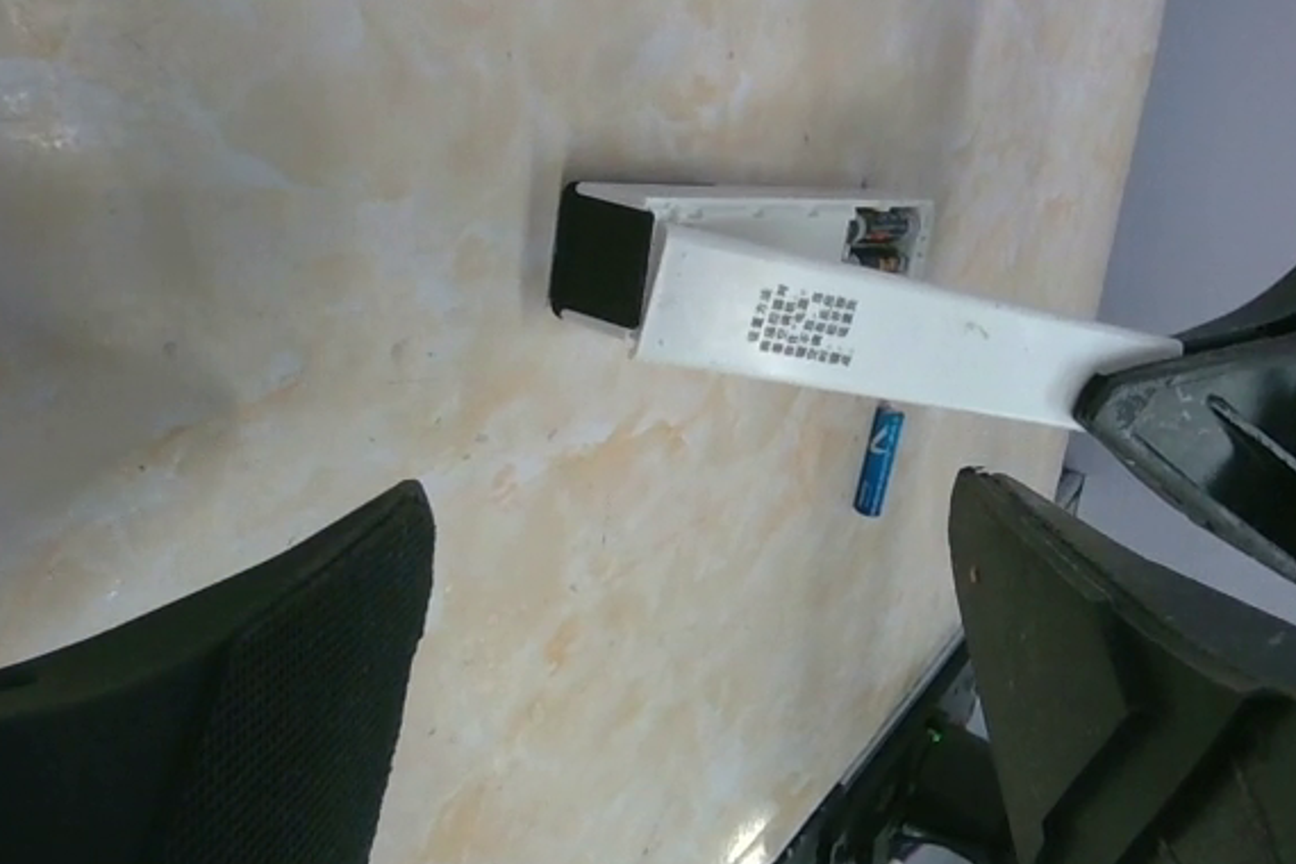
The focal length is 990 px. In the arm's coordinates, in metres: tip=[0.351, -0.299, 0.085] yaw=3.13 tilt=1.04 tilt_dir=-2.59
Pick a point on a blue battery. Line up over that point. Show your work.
Blue battery: at (885, 428)
Going straight down, the gripper lands at: (410, 393)
Gap right in the picture ≈ 0.213 m
Gap up in the picture ≈ -0.091 m
Picture right, in the arm's axes = (cos(yaw), sin(yaw)) = (cos(3.13), sin(3.13)) = (-1.000, 0.012)
Picture up, in the arm's axes = (-sin(yaw), cos(yaw)) = (-0.012, -1.000)
Move = gap right × picture right + gap up × picture up = 0.213 × (-1.000, 0.012) + (-0.091) × (-0.012, -1.000) = (-0.212, 0.094) m
Target = tip + move = (0.351, -0.299) + (-0.212, 0.094) = (0.139, -0.205) m
Distance to move = √((-0.212)² + 0.094²) = 0.232 m
Lined up before the move (within 0.02 m)? 0.232 ≥ 0.02, so no
